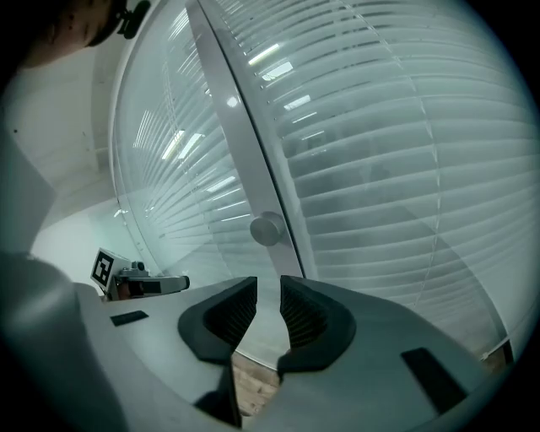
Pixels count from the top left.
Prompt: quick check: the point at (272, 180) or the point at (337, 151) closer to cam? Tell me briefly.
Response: Should be the point at (337, 151).

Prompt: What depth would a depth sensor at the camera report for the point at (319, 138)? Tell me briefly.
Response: Close to 10.5 centimetres.

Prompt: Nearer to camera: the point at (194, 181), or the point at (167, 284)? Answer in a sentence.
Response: Pretty sure it's the point at (167, 284).

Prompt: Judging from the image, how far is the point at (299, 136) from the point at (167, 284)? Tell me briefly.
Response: Just about 27.2 centimetres.

